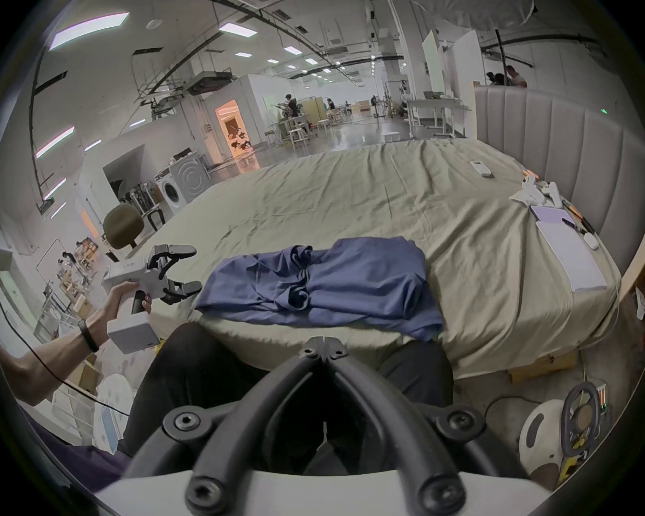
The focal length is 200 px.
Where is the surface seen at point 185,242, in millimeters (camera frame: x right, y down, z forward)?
(-539, -60, 664)

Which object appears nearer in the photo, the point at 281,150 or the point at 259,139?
the point at 281,150

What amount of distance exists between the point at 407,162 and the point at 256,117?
24.213ft

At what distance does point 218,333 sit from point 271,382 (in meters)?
0.324

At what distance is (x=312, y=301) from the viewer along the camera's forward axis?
0.295 metres

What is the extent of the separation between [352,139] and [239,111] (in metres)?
4.972

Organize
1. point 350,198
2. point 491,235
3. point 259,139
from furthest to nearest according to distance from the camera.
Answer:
point 259,139, point 350,198, point 491,235

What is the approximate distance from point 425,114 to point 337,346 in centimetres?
594.7

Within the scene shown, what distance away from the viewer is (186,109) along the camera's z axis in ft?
16.206

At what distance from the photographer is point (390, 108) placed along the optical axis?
213.44 inches

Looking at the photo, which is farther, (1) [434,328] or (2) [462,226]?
(2) [462,226]

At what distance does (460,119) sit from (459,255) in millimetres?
3795

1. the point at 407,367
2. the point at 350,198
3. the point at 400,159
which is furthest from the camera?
the point at 400,159

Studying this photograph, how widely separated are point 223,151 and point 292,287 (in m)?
8.564

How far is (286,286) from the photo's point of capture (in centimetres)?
33.3

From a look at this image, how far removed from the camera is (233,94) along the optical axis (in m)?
5.149

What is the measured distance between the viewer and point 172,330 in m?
0.409

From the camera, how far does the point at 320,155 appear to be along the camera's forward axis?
1.055 meters

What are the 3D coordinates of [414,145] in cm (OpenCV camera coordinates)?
(48.5, -59.5, 87.0)

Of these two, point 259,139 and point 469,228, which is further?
point 259,139

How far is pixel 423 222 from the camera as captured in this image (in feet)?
1.307

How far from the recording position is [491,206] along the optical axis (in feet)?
1.224

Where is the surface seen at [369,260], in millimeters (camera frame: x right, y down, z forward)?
(77, 4, 317)
